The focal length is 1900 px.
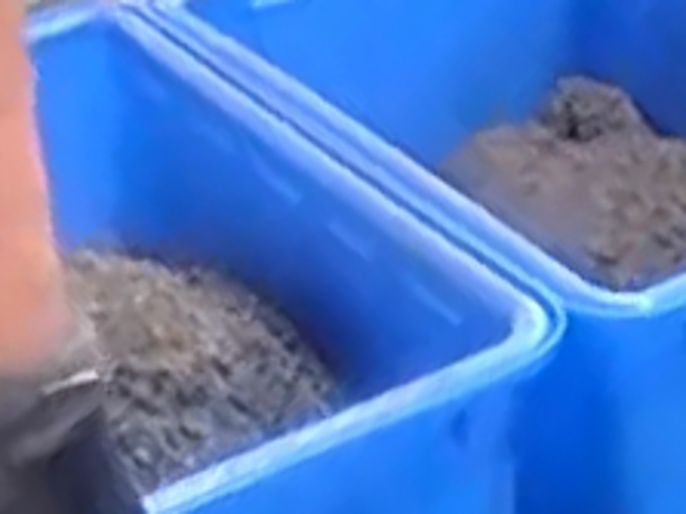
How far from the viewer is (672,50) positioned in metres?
1.594

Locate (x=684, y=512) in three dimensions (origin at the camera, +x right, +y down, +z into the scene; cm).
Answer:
(23.8, 17.8, 131.3)

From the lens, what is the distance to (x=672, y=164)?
1.614 meters

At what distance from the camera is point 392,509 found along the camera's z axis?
1.121 metres

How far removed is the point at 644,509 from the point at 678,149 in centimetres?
46.9

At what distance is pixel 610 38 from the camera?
165.2 cm

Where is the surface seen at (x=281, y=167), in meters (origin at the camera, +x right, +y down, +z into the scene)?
(-0.044, -0.064, 1.361)

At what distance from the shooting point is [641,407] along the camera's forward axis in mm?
1165

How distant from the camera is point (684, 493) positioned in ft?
4.283

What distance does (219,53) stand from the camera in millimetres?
1447

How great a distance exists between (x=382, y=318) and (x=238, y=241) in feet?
0.636

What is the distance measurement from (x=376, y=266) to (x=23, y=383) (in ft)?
2.361

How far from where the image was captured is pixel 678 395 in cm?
119.0

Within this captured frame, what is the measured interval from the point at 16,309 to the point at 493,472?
25.49 inches

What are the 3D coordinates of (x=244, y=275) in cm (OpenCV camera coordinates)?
(-7.3, 1.4, 142.4)

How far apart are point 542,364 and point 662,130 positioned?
0.569 meters

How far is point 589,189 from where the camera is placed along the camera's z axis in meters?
1.584
